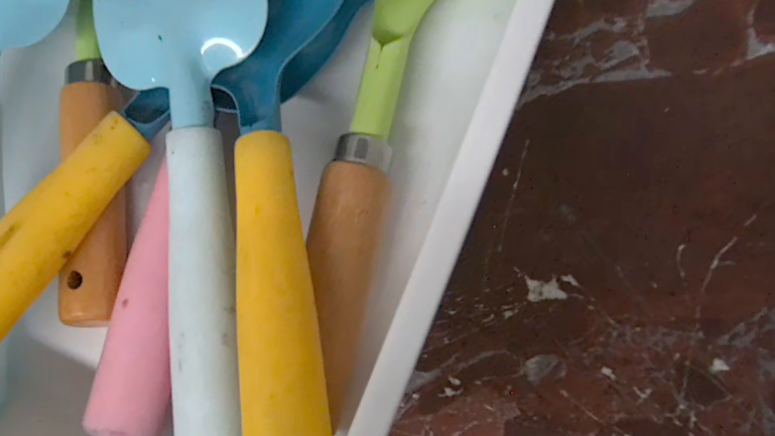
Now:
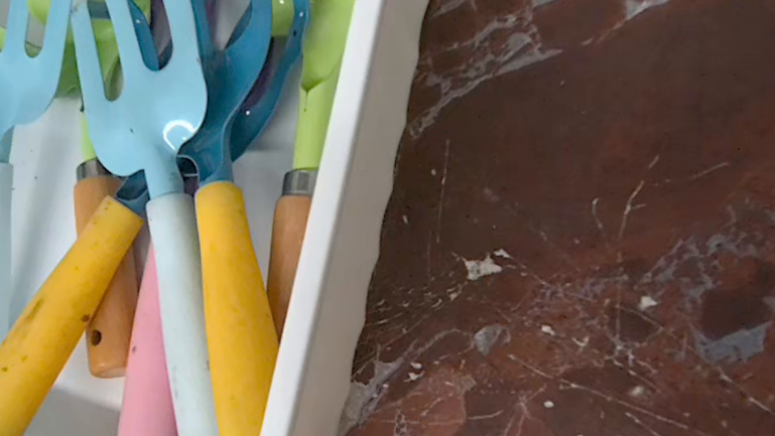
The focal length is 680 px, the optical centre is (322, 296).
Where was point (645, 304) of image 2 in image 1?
[717, 367]
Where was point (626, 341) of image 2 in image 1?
[690, 402]
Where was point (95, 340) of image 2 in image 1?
[73, 282]
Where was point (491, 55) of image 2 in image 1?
[591, 58]
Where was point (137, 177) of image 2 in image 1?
[154, 96]
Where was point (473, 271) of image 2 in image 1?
[534, 292]
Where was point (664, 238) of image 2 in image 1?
[748, 302]
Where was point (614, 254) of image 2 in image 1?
[692, 307]
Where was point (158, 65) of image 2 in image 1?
out of view
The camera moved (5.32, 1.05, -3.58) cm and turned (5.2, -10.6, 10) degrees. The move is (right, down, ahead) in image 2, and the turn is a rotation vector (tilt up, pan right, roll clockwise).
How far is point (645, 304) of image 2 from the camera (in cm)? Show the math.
Match in image 1: (717, 367)
Lens distortion: small
Without the rotation = (717, 367) rotated by (-5.2, 10.6, -10) degrees = (926, 352)
Parallax in x = 926 - 645 = 281 px
Pixels from centre = 926 - 322 = 604 px
Depth = (focal length * move right - pixels from centre * move ahead) / parallax = (680 * 5.32 - 604 * (-3.58)) / 281 = (3617.6 - (-2162.32)) / 281 = 5779.92 / 281 = 20.6 cm
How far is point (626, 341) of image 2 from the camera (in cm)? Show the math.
Match in image 1: (690, 402)
Lens distortion: small
Without the rotation = (690, 402) rotated by (-5.2, 10.6, -10) degrees = (902, 397)
Parallax in x = 902 - 626 = 276 px
Pixels from centre = 902 - 322 = 580 px
Depth = (focal length * move right - pixels from centre * move ahead) / parallax = (680 * 5.32 - 580 * (-3.58)) / 276 = (3617.6 - (-2076.4)) / 276 = 5694 / 276 = 20.6 cm
